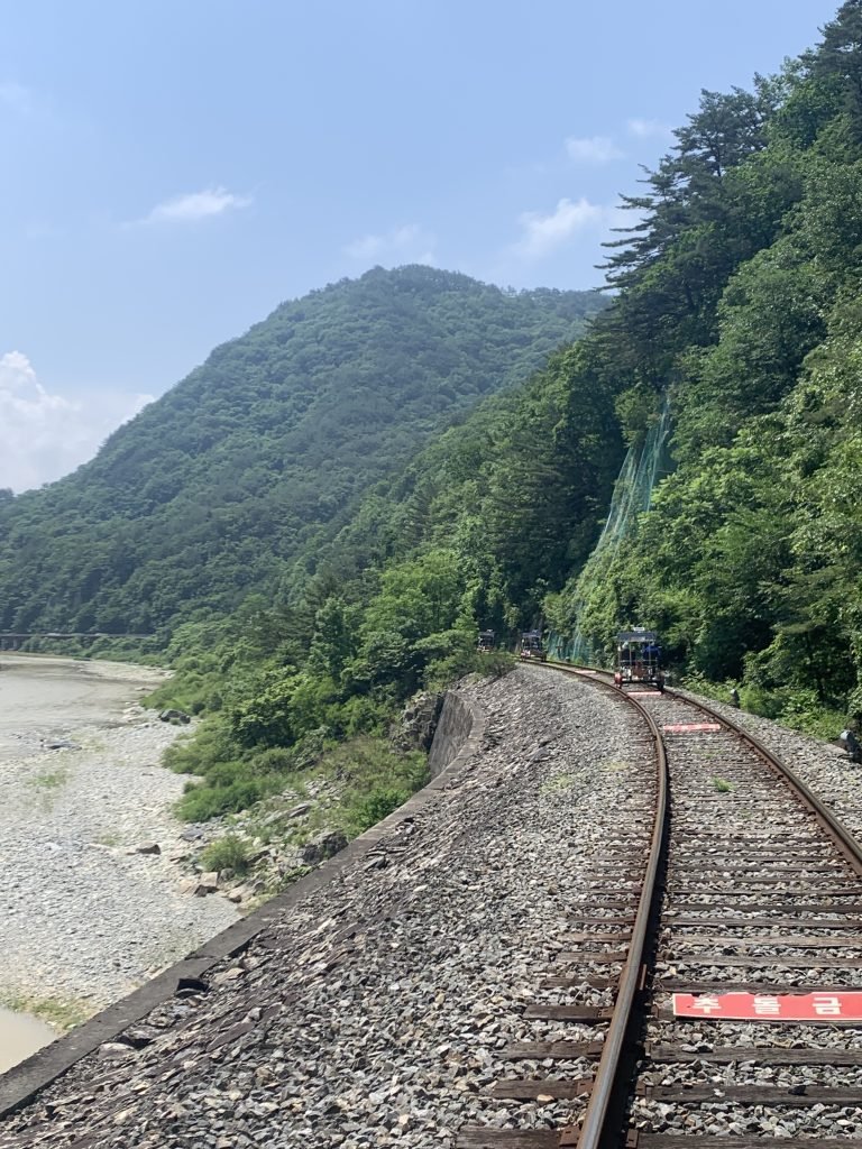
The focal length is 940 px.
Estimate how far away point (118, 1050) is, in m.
7.42
